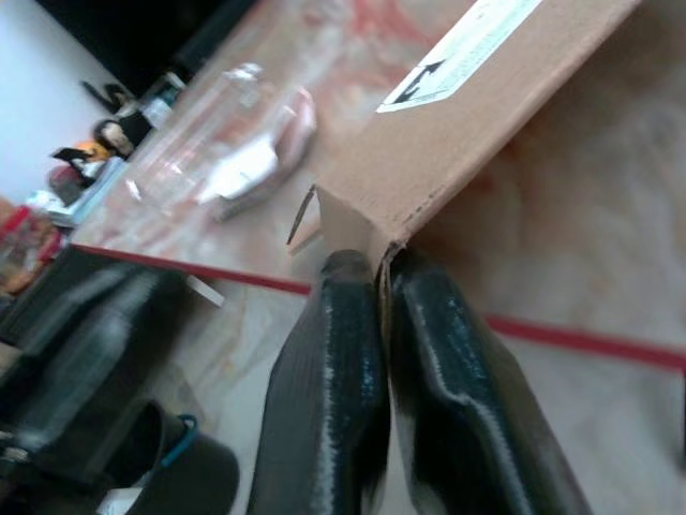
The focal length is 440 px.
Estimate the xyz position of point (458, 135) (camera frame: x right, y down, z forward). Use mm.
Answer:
(26, -26, 96)

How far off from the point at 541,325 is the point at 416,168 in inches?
2.40

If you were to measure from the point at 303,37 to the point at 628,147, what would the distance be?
44.9 centimetres

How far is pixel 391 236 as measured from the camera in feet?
0.27

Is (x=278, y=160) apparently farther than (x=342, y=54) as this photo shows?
No

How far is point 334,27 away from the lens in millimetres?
454

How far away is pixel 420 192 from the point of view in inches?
3.46

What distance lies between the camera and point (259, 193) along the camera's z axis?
11.80 inches

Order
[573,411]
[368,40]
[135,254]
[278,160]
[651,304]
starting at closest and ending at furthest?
[651,304]
[278,160]
[368,40]
[135,254]
[573,411]

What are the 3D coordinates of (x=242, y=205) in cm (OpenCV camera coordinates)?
(-7.2, -3.6, 31.7)

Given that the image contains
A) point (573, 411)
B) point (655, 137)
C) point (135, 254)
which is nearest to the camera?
point (655, 137)

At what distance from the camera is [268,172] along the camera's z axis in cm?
27.7

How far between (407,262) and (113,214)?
2.037 feet

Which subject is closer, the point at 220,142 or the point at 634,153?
the point at 634,153

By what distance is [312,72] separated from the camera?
16.25 inches

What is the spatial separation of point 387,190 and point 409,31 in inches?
10.56

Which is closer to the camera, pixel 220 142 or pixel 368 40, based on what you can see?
pixel 368 40

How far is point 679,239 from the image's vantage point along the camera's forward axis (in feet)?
0.38

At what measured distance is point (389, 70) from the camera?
305mm

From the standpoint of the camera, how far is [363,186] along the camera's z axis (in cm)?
12.2

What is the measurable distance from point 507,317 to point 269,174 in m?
0.19

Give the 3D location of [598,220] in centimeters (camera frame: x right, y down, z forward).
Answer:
(7.8, -1.0, 13.1)

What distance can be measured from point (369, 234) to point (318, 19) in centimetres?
49.4
